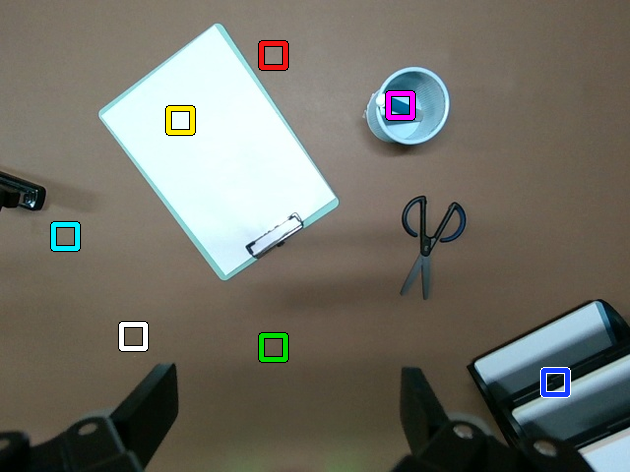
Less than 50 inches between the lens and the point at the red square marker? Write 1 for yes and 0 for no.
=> 1
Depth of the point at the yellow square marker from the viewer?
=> about 21.8 inches
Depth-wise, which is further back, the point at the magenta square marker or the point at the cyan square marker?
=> the point at the cyan square marker
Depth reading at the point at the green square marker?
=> about 24.6 inches
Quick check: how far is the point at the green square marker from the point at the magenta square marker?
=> about 16.4 inches
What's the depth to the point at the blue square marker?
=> about 21.5 inches
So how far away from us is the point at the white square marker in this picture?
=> about 24.4 inches
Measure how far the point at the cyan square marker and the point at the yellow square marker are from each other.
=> about 10.2 inches
